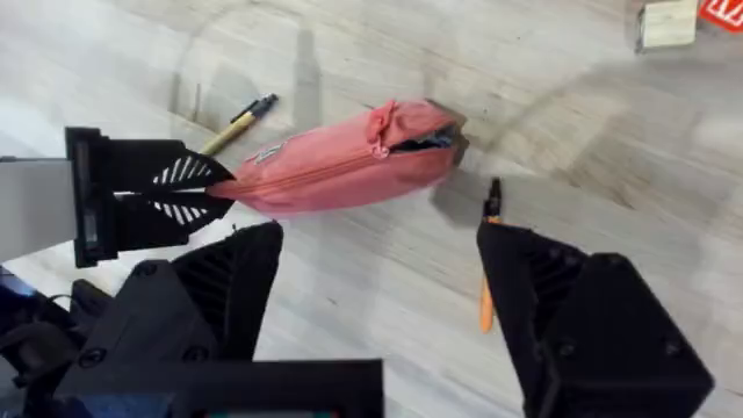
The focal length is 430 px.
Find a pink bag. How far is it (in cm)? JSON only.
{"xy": [354, 163], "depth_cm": 33.1}
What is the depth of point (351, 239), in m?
0.444
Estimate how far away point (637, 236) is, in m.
0.345
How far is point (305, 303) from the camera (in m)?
0.481
